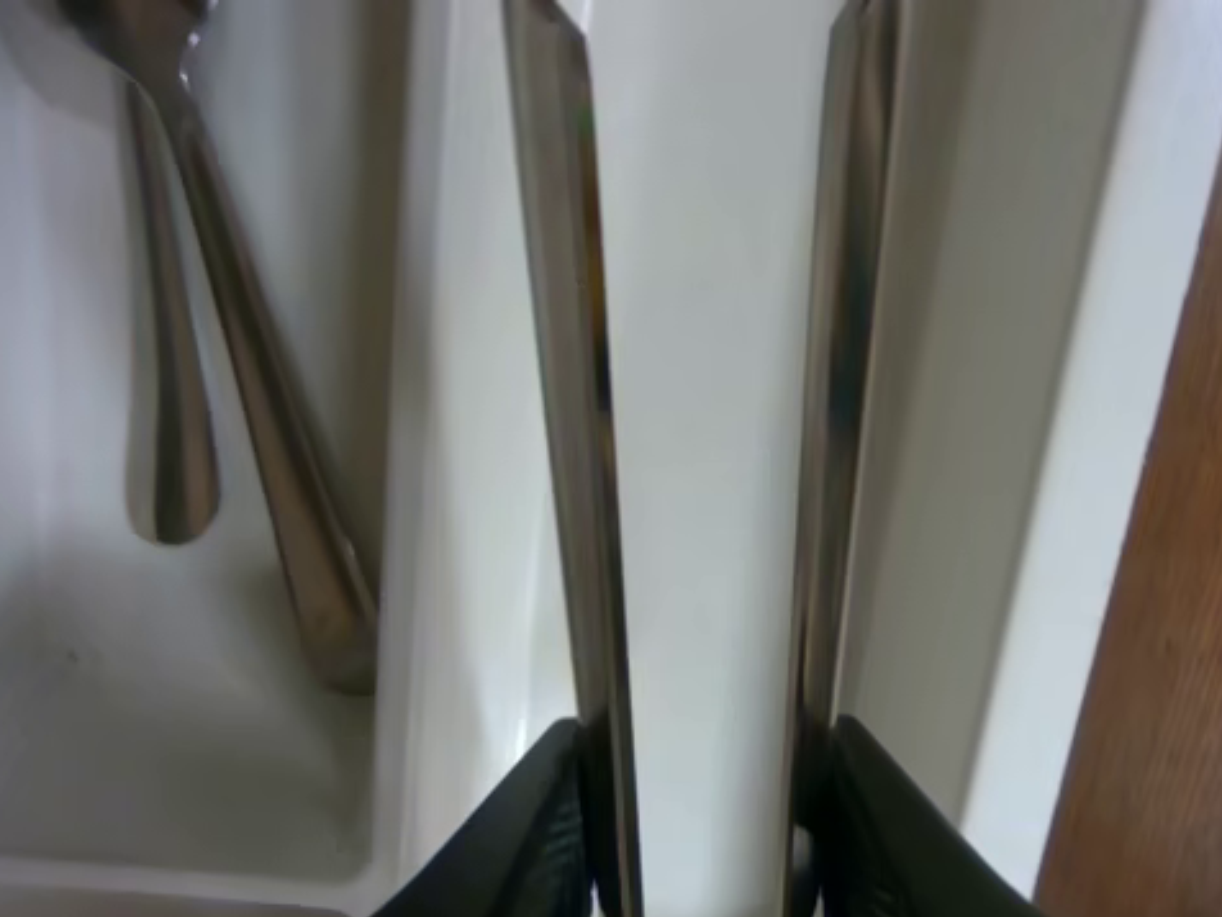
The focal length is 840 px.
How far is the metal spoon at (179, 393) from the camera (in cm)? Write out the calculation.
Physical size ≈ 7.9 cm
Opposite edges: (163, 150), (189, 540)
Size in pixels = √((189 - 163)² + (540 - 150)²) = 391 px
Depth = focal length × physical size / size in pixels = 840 × 7.9 / 391 = 17.0 cm
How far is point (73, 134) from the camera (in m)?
0.158
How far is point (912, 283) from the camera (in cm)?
16.1
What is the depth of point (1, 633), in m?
0.169
